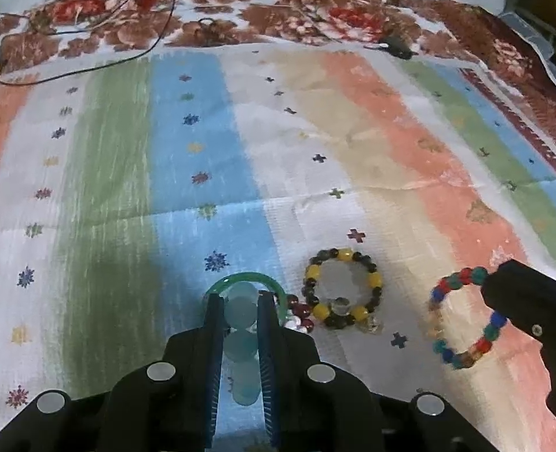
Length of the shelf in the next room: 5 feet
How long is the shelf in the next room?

5 feet

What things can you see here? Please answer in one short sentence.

A few beaded bracelets, a green ring-shaped band and some pale round beads lie on a striped, patterned cloth, with black gripper parts at the edge.

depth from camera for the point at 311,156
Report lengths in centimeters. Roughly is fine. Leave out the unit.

43

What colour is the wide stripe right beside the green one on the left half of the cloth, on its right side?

Blue

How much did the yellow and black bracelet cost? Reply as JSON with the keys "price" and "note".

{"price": null, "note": "The photo doesn't show what the bracelet cost, so I can't tell."}

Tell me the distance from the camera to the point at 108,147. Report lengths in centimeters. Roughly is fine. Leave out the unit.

40

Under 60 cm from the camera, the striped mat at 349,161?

Yes.

